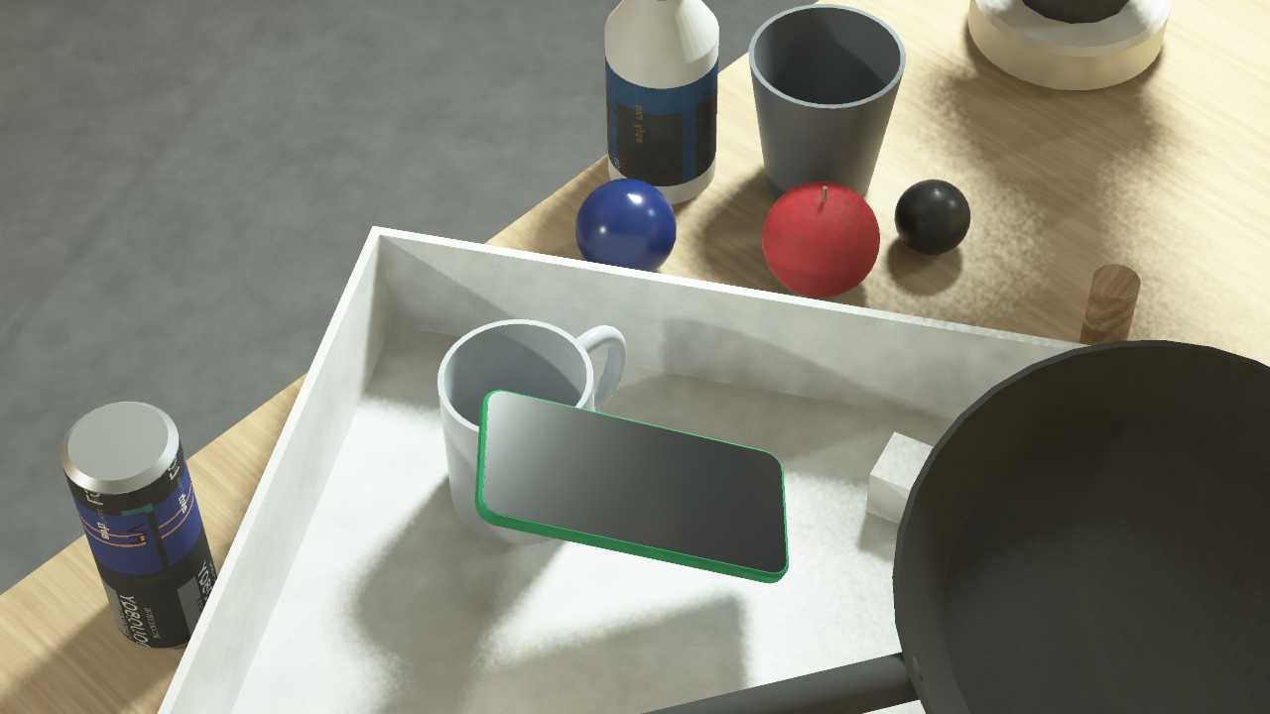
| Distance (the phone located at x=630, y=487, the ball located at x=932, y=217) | 0.284 m |
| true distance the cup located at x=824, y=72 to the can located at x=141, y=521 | 0.494 m |
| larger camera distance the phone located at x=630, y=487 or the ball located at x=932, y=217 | The ball |
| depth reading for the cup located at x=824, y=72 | 1.253 m |
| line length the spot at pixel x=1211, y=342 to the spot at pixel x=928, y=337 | 0.187 m |
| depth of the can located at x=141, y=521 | 0.978 m |
